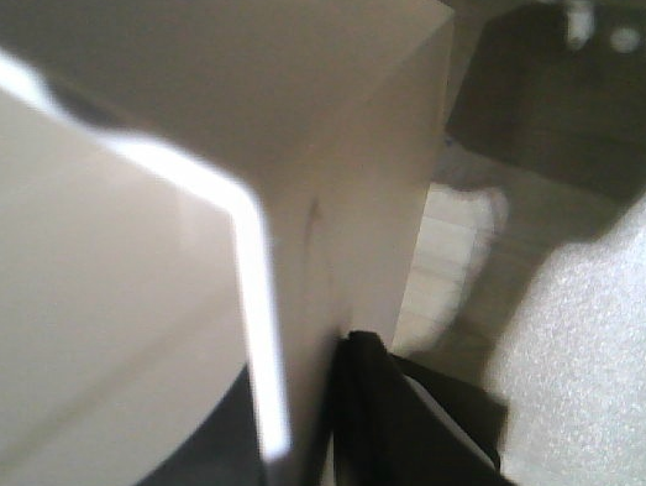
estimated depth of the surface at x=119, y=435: 0.274 m
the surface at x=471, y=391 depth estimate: 0.734 m
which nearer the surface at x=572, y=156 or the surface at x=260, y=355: The surface at x=260, y=355
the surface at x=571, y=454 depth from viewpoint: 0.682 m
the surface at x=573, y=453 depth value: 0.680 m
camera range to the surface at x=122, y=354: 0.295 m
